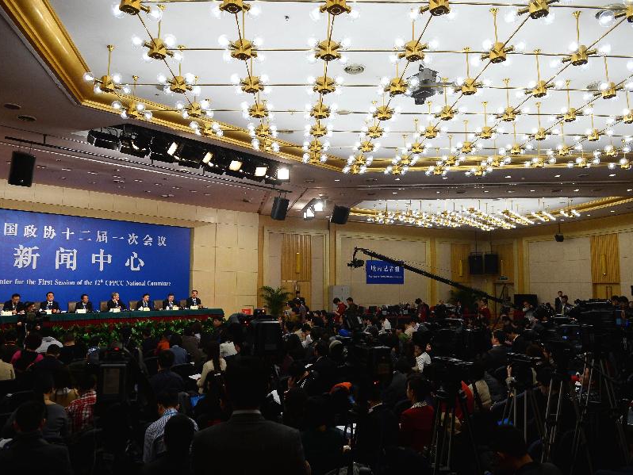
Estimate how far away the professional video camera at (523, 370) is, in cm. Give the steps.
Edges: (525, 354), (525, 388)
Physical size: about 25.6 cm
Size in pixels = 388 - 354 = 34 px
Focal length: about 470 px
Distance from the camera = focal length * physical size / size in pixels = 470 * 25.6 / 34 = 353.9 cm
